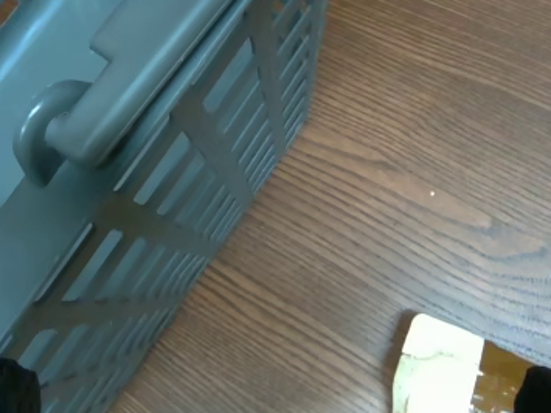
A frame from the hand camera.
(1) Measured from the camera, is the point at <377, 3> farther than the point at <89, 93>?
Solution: Yes.
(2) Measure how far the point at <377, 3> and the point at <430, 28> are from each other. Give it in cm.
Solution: About 4.5 cm.
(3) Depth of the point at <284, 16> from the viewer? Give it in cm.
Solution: About 17.1 cm.
